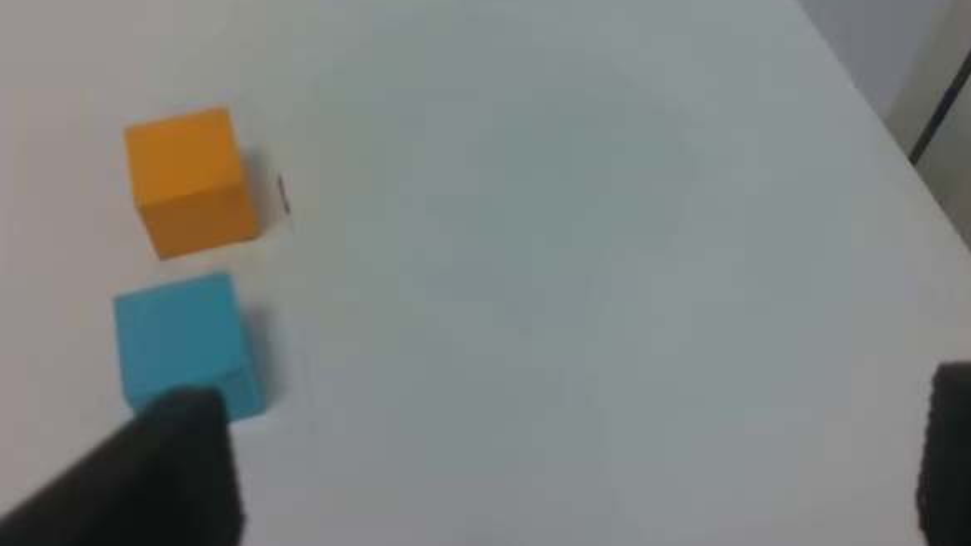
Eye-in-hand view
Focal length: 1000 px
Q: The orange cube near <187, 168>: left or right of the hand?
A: Should be left.
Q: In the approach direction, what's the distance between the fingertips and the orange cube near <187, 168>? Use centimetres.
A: The orange cube near <187, 168>: 26.3 cm.
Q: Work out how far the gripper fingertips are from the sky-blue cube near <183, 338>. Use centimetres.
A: Approximately 25.9 cm.
